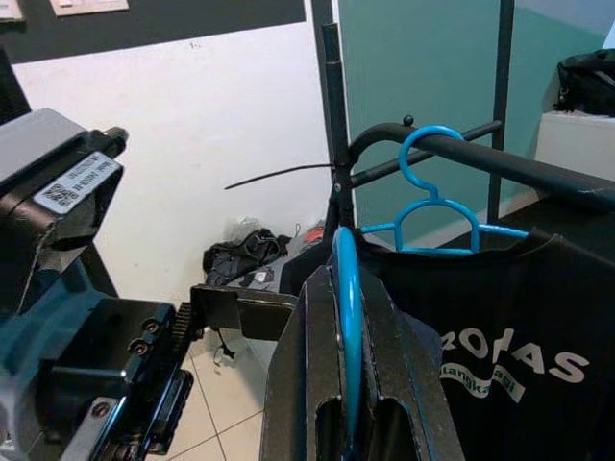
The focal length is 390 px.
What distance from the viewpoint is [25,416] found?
0.126m

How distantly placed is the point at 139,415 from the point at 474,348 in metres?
0.314

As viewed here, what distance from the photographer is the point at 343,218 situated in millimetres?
465

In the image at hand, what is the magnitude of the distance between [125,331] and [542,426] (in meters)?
0.387

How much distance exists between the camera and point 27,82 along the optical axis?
2.928ft

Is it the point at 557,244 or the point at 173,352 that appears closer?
the point at 173,352

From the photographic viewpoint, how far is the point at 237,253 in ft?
3.803

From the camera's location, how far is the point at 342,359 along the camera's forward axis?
0.231 feet

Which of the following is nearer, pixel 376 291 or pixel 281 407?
pixel 281 407

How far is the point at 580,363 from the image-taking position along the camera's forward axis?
320 mm

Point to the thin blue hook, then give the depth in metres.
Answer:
(348, 318), 0.076 metres

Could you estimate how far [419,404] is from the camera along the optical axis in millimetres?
64

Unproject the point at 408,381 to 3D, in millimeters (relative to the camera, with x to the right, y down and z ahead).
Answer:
(18, 27, 67)

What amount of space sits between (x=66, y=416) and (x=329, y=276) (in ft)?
0.359

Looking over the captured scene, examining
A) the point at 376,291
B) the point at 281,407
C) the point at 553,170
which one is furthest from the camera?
the point at 553,170

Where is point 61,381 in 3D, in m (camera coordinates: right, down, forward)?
(-0.083, 0.054, 0.131)

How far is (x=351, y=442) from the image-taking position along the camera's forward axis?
6.8 centimetres

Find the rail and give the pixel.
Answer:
[500,163]

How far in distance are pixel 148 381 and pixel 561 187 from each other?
24.1cm
